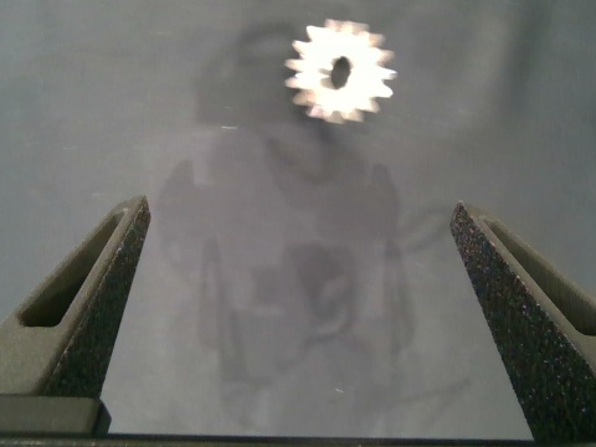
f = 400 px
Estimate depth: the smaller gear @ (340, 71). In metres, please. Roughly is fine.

0.19 metres.

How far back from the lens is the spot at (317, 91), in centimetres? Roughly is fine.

18 centimetres.

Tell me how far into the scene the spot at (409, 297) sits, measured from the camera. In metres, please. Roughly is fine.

0.25 metres.

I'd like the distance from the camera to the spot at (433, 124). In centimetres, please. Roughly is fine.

22 centimetres.

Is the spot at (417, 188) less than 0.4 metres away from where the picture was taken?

Yes.

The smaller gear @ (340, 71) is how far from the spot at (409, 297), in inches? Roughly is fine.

5 inches.

